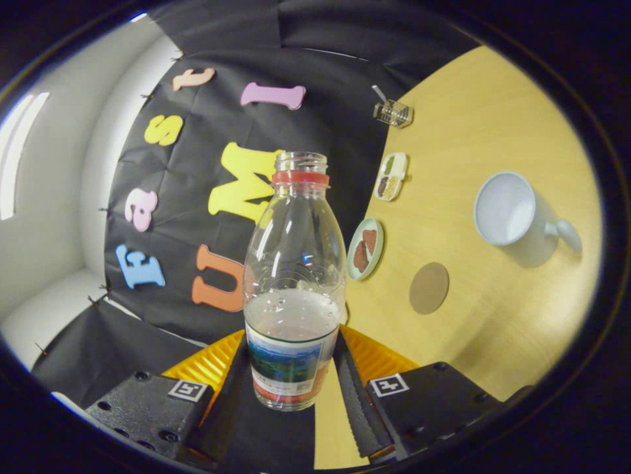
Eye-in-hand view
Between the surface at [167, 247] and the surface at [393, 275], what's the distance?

about 0.980 m

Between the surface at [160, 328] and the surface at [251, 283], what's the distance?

about 1.213 m

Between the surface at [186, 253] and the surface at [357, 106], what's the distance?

about 1.085 m

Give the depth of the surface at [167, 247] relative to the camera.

about 0.870 m

